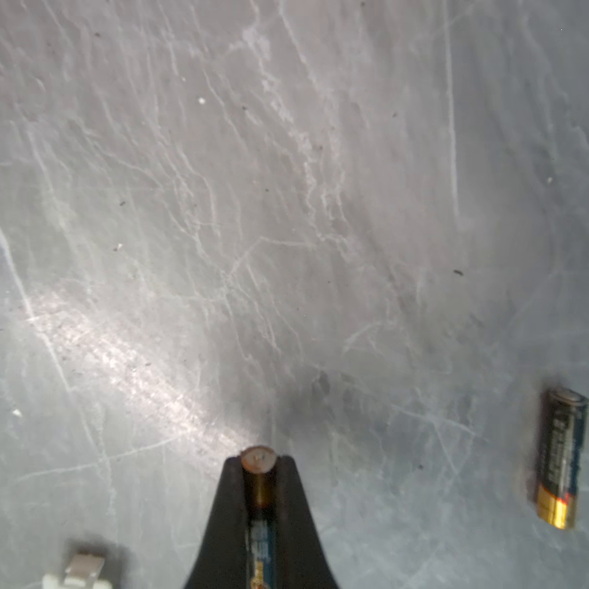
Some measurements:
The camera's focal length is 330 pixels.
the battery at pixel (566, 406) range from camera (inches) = 4.3
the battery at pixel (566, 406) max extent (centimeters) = 4.5
